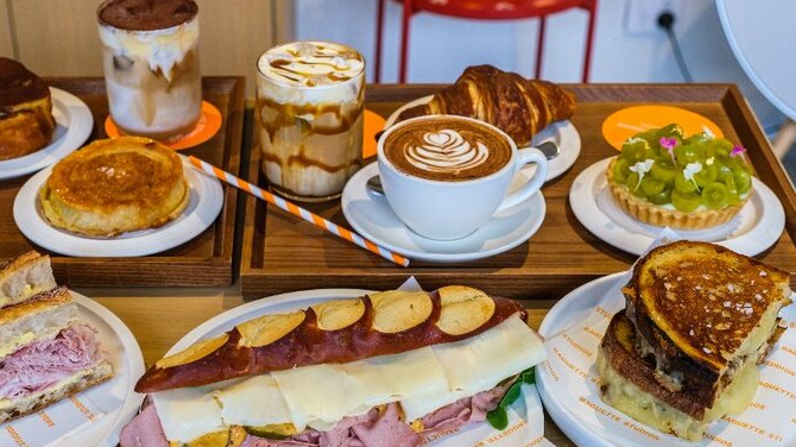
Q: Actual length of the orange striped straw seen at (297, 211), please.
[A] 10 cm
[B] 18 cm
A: B
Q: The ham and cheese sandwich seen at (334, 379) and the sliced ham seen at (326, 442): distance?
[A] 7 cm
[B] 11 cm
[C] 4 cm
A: C
